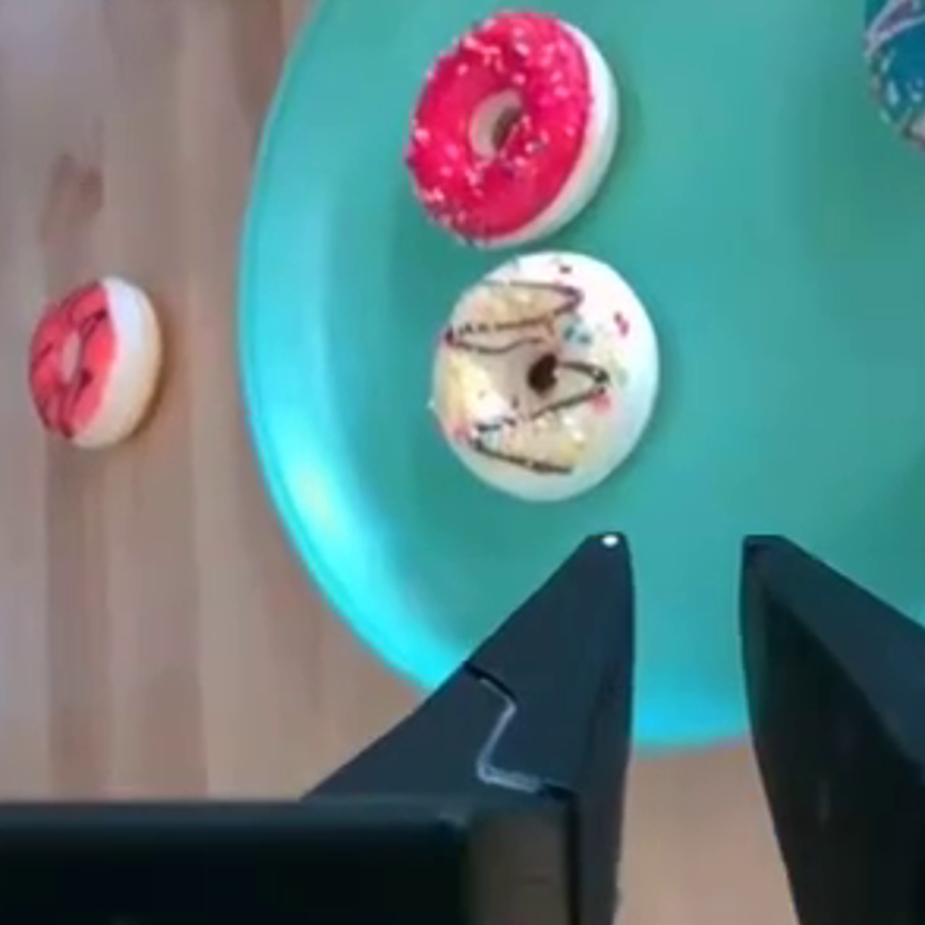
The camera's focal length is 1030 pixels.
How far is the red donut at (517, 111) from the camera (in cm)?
20.5
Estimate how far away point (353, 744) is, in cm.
24.0
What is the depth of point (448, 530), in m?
0.219
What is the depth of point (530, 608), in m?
0.086
